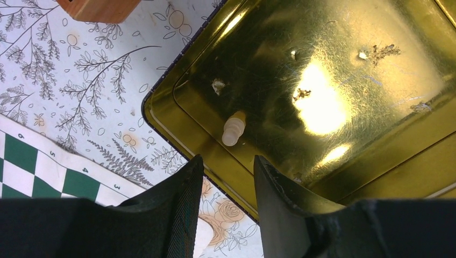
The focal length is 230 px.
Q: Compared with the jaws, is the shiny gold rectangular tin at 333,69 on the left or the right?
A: right
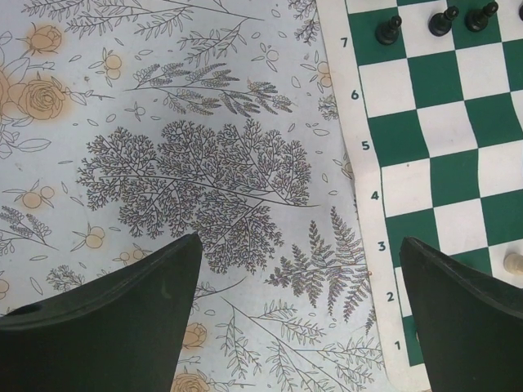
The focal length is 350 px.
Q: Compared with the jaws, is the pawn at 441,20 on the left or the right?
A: right
